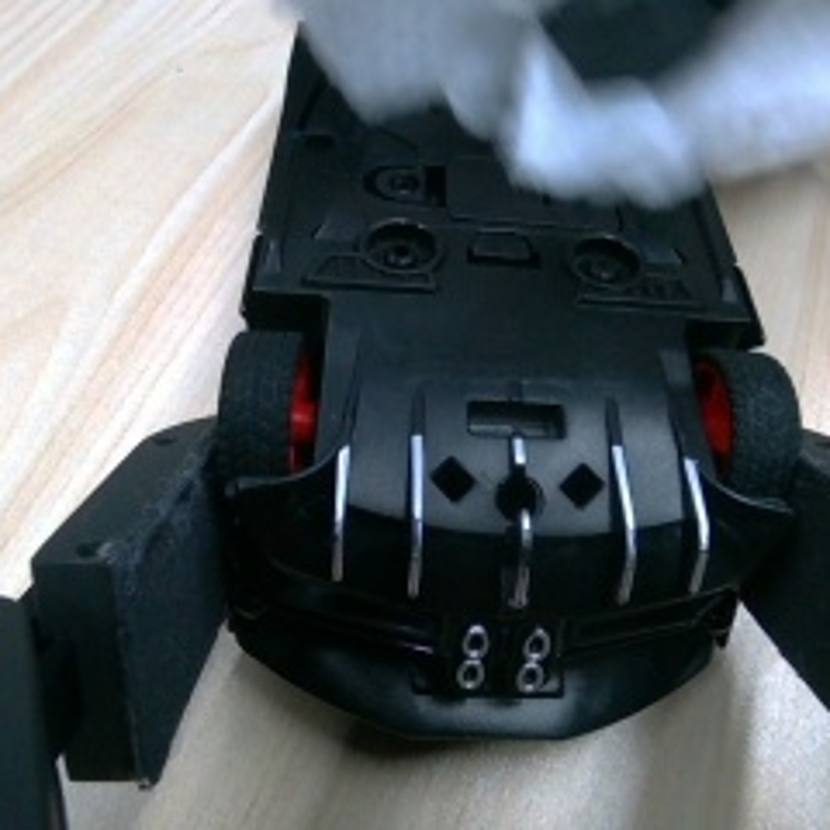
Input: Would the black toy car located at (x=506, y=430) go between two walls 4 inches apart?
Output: Yes.
